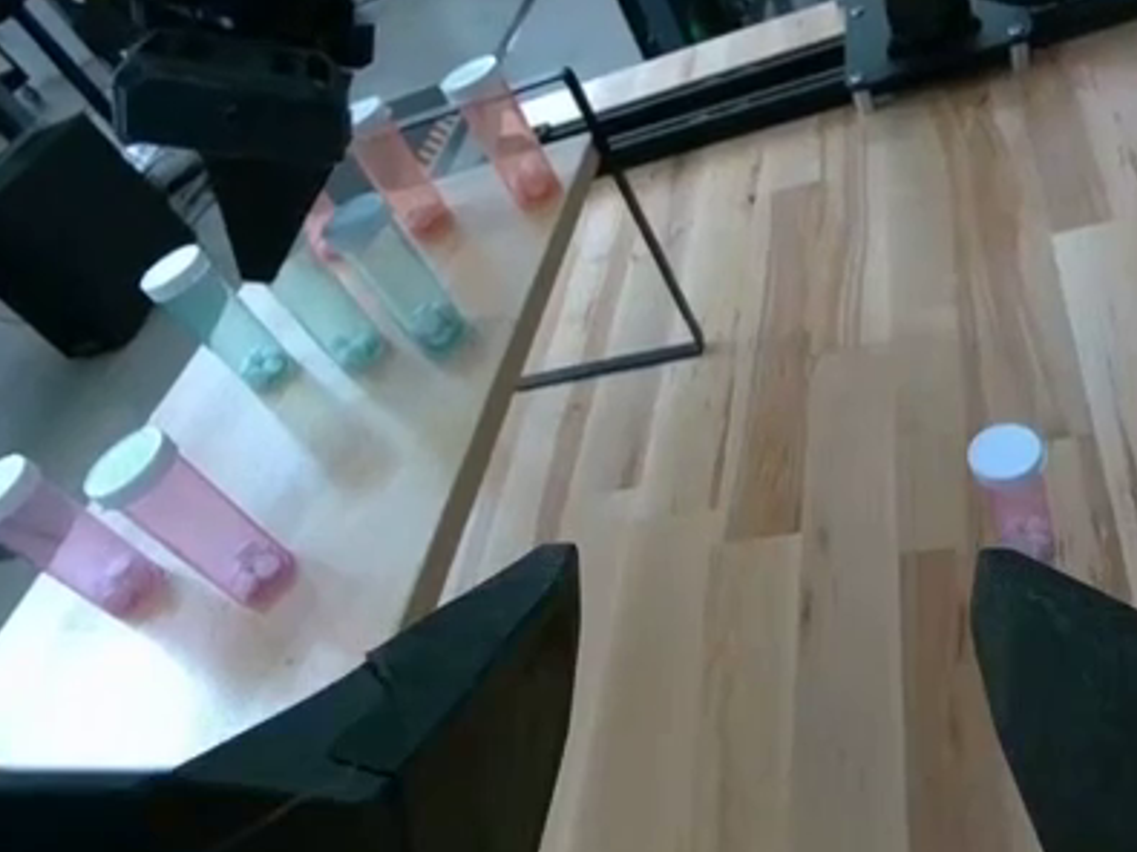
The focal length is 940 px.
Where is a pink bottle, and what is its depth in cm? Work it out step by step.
Pixel: (148, 485)
Edge pixels: (108, 449), (265, 597)
Apparent span = √((265 - 108)² + (597 - 449)²) = 216 px
Real span ≈ 6.7 cm
Depth = focal length × real span / apparent span = 940 × 6.7 / 216 = 29.2 cm
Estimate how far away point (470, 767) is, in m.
0.07
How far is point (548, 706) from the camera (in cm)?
9.1
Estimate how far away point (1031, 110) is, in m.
0.59
